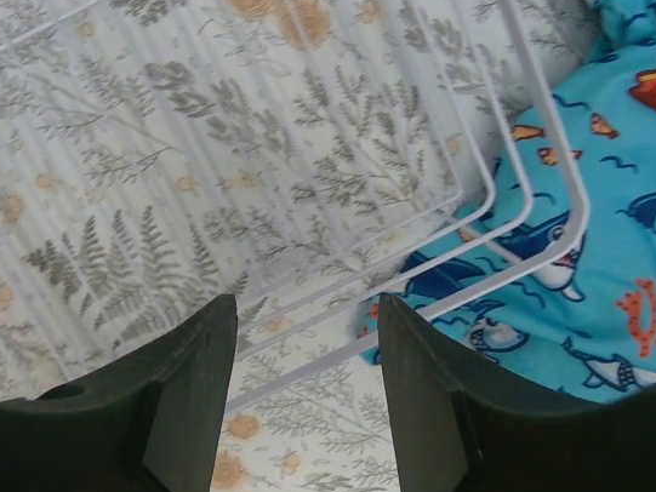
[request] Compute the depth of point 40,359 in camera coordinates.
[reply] Around 12.3 inches.
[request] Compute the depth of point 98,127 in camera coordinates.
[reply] Around 11.4 inches.
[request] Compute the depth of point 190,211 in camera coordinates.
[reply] Around 11.9 inches.
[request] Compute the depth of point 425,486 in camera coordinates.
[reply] Around 3.5 inches.
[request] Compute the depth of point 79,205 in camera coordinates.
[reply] Around 11.7 inches.
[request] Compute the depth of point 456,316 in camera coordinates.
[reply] Around 11.8 inches.
